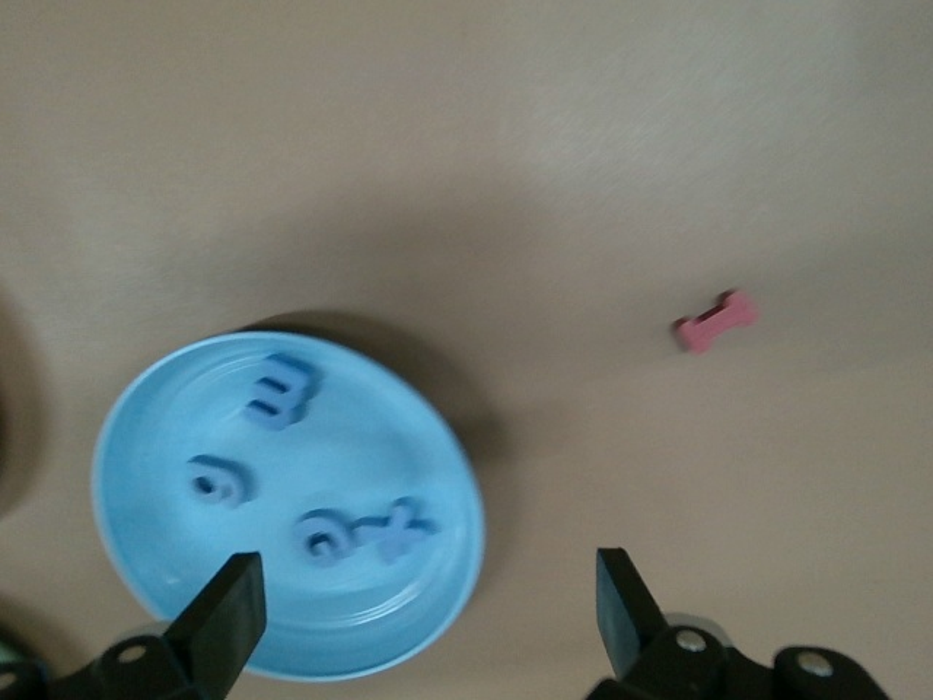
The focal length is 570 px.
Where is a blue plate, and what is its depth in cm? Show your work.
Location: (280, 445)
Edges: (117, 403), (465, 603)
Size in pixels = sqrt((465 - 117)^2 + (603 - 403)^2) = 401 px
Physical size: about 19.7 cm
Distance = focal length * physical size / size in pixels = 570 * 19.7 / 401 = 28.0 cm
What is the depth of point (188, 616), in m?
0.116
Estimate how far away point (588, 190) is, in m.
0.249
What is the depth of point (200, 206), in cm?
26.6
